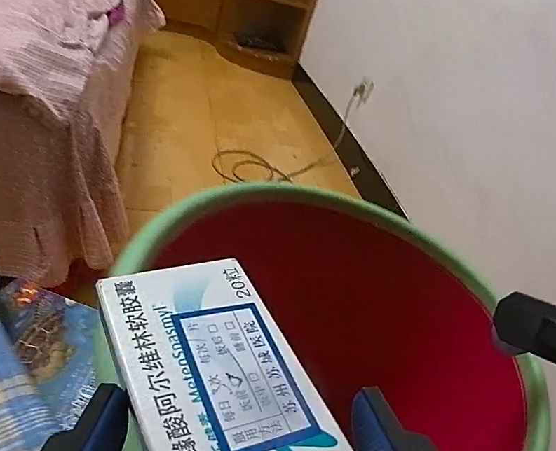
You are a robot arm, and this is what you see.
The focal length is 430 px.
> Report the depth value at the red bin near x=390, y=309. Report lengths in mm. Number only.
316
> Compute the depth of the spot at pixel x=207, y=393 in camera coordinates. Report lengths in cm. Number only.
10.4
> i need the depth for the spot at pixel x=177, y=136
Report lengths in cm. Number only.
153.0
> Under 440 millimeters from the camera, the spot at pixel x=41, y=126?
no
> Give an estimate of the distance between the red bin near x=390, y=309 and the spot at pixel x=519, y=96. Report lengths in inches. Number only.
31.7
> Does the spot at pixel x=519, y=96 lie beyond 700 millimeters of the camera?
yes
